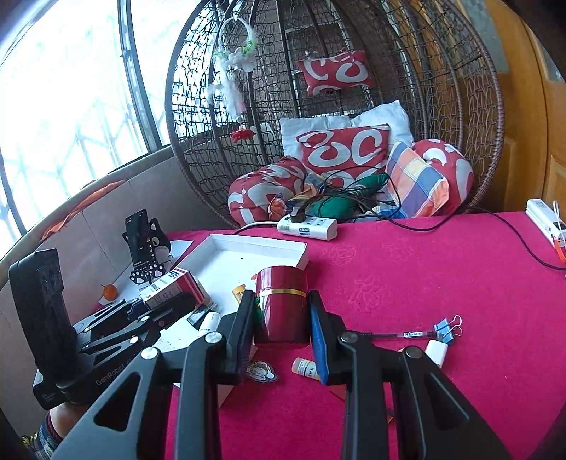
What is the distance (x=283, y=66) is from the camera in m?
0.769

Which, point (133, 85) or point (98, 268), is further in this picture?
point (133, 85)

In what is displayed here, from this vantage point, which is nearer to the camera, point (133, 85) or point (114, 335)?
point (114, 335)

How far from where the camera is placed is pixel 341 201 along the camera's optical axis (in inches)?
22.39

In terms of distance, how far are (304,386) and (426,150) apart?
56.8 centimetres

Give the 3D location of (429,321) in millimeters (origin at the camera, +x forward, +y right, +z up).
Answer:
(225, 199, -111)

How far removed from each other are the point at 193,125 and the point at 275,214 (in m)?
0.438

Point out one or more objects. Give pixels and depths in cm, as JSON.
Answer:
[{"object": "pink cloth", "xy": [442, 276], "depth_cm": 27.3}, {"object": "dark red tin", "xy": [281, 305], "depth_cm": 10.1}]

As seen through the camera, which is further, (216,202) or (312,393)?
(216,202)

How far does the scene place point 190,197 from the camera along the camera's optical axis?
82.2cm

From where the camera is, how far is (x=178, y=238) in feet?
2.065

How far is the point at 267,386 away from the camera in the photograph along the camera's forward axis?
22.4 cm

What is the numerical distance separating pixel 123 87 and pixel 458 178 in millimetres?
1245

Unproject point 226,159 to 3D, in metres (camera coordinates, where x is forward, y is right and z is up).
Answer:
(0.748, -0.201, 0.292)

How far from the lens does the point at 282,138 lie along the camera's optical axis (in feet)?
2.958

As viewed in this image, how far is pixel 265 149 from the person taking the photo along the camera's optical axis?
2.893ft

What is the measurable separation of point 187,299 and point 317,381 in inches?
6.95

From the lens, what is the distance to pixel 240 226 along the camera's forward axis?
600 mm
